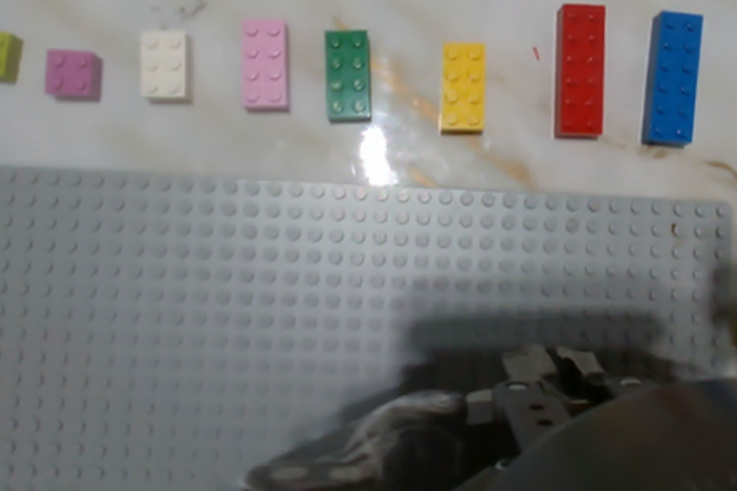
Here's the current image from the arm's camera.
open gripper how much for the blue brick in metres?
My estimate is 0.018 m.
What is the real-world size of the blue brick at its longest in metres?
Somewhere around 0.050 m.
